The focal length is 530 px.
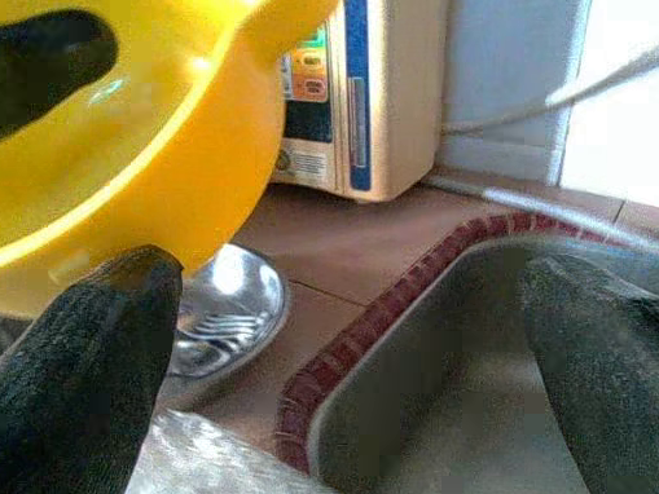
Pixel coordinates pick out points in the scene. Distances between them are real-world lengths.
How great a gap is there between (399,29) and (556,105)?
6.98 inches

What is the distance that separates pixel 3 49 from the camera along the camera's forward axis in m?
0.129

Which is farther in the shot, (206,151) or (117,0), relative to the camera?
(117,0)

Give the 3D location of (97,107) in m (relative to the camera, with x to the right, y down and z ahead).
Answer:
(-0.076, -0.046, 0.167)

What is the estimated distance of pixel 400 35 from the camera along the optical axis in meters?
0.369

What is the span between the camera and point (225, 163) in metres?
0.104

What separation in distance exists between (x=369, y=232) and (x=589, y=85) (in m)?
0.223

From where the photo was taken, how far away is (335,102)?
0.395 metres

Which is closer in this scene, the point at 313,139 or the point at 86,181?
the point at 86,181

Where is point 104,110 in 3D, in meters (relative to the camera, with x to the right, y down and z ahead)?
(-0.074, -0.045, 0.168)

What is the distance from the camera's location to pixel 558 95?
44.9 centimetres

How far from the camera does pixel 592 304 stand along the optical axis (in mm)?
77

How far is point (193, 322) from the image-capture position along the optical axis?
31.0 centimetres

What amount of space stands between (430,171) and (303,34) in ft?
1.392

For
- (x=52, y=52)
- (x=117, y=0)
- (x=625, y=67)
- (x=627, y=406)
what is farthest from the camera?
(x=625, y=67)

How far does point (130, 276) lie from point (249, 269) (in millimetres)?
247

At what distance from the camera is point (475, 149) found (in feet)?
1.685

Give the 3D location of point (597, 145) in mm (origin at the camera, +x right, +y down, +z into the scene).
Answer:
(233, -89, 455)

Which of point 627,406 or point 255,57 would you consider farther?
point 255,57

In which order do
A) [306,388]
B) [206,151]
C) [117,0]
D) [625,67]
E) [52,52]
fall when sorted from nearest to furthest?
[206,151], [52,52], [117,0], [306,388], [625,67]

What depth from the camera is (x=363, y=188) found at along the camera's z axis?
1.364ft

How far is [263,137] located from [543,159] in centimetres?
43.1
